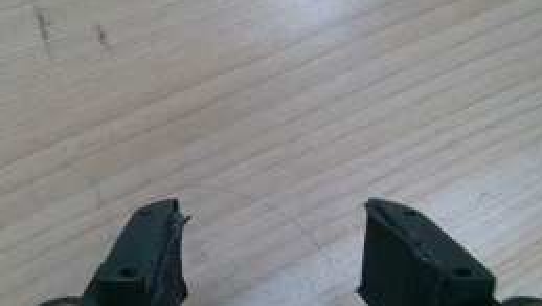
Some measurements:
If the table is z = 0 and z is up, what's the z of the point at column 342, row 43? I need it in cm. 0
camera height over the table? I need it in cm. 12
